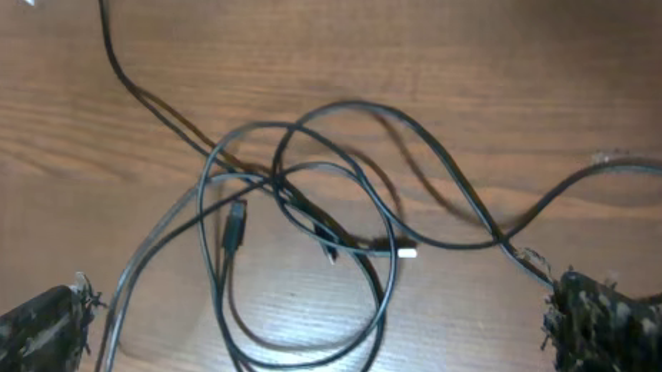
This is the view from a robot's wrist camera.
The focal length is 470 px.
1. What distance separates pixel (353, 292) from the camera in inches?
14.5 inches
2. I need to know which is nearer the camera, pixel (83, 63) or pixel (306, 259).
Pixel (306, 259)
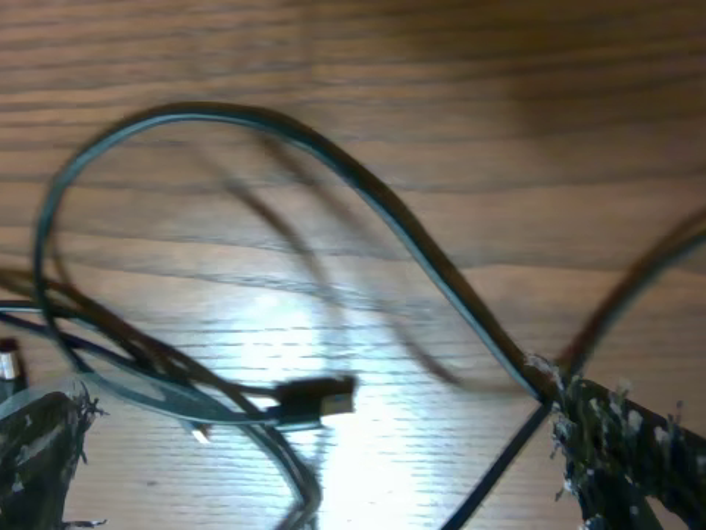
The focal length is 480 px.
3. What distance separates pixel (234, 77) from the camera in inches?
6.1 inches
4. I need to know which is nearer the camera, pixel (9, 504) or pixel (692, 121).
Pixel (9, 504)
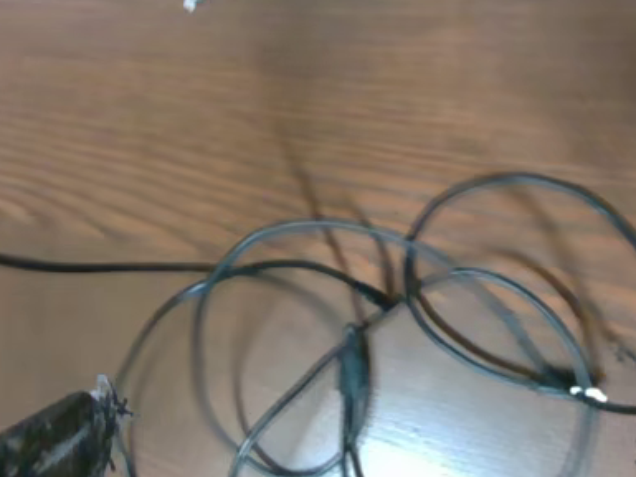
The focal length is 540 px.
5. What distance separates pixel (278, 164) from the camera in inches?
14.6 inches
6. I need to know which is nearer the camera, pixel (631, 17) or pixel (151, 349).
Pixel (631, 17)
